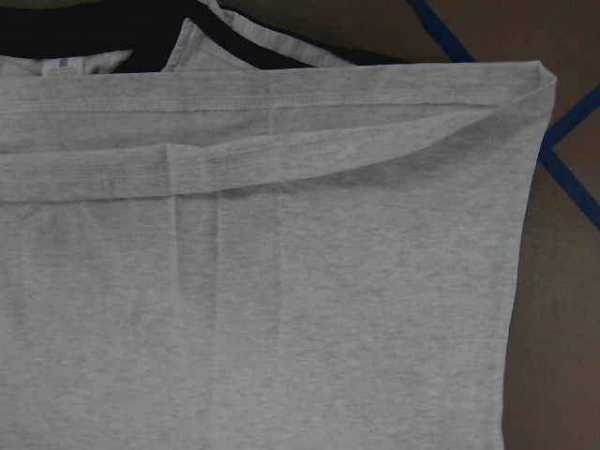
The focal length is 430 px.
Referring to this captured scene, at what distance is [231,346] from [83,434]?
12.0cm

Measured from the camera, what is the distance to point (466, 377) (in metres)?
0.276

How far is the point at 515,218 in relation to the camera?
0.874ft

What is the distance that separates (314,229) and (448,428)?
6.09 inches

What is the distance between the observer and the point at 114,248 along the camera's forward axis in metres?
0.277

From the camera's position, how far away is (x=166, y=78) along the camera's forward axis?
0.265m

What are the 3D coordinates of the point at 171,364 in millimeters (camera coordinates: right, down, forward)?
(-85, 92, 283)

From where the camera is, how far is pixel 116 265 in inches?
10.95

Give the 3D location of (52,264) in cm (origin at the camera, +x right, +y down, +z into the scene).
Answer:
(-16.0, 2.7, 27.9)

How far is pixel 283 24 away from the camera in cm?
26.0

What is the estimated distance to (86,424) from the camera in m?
0.290

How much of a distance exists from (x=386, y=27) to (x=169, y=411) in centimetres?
27.9

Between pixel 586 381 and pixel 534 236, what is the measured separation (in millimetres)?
100

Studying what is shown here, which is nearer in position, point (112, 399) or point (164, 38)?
point (164, 38)

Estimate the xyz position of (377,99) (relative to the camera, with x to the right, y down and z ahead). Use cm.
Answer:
(4.6, -7.5, 26.1)

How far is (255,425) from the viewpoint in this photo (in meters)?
0.285

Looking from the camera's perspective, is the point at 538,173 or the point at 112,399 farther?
the point at 112,399

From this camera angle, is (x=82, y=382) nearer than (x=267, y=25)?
No

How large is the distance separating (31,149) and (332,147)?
188mm

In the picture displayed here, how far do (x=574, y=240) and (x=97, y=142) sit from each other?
30.3 cm

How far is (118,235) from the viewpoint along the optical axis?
276 mm
